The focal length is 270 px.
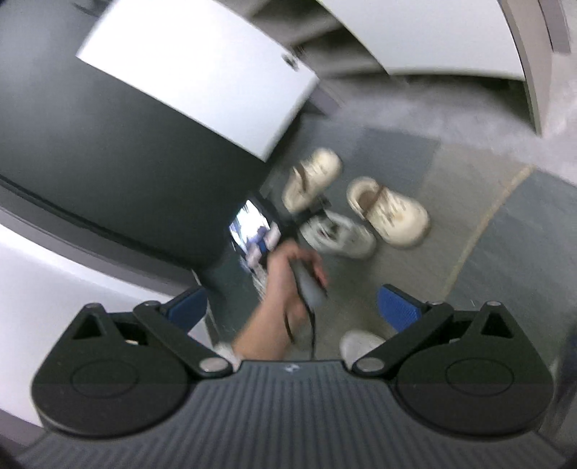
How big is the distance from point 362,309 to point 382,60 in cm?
64.1

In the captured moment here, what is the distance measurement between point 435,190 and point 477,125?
225 mm

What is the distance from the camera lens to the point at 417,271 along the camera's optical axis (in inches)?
21.96

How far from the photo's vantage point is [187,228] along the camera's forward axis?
3.739 ft

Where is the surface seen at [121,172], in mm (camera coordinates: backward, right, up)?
(-917, -706, 222)

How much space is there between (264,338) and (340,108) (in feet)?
3.193

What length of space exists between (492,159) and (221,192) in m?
1.018

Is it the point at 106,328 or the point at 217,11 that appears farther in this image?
the point at 217,11

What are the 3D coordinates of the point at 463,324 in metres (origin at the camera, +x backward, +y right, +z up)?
(-0.074, 0.057, -0.033)

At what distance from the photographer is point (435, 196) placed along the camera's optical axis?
1.921 feet

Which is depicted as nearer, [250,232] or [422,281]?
[250,232]

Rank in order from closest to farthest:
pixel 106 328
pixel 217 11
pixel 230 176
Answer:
1. pixel 106 328
2. pixel 217 11
3. pixel 230 176

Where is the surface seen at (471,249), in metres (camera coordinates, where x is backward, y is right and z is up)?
(-0.475, 0.370, -0.046)

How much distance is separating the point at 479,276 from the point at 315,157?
63.8 centimetres

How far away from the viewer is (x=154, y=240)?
3.584 ft

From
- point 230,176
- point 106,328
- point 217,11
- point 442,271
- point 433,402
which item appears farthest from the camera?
point 230,176

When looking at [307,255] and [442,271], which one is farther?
[442,271]

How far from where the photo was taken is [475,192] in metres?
0.504

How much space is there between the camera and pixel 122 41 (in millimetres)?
568

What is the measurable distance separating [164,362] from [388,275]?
0.618 metres

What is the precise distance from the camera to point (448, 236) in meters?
0.527

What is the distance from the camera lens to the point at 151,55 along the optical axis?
2.099 ft

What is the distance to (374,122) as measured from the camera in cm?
84.7
